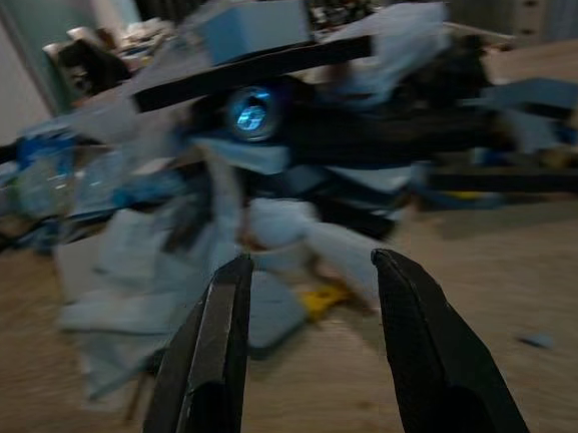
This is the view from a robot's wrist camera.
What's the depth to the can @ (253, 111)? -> Around 397 millimetres.
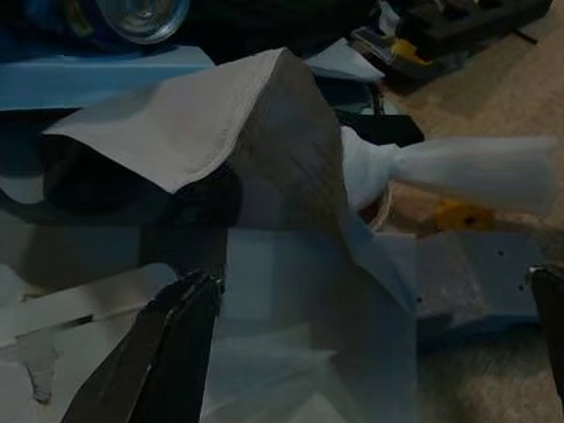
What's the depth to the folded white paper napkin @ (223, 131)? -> Around 154 millimetres.
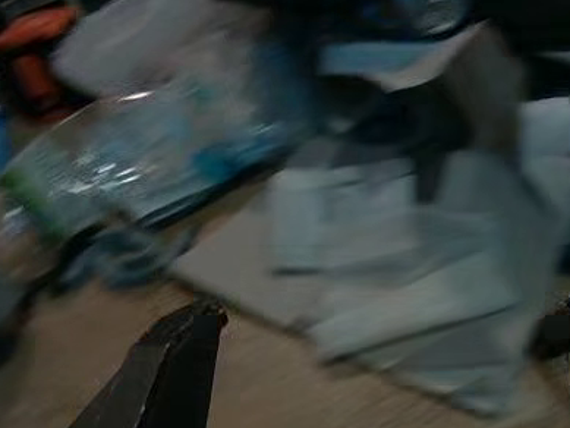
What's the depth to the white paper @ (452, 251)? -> Around 321 millimetres.
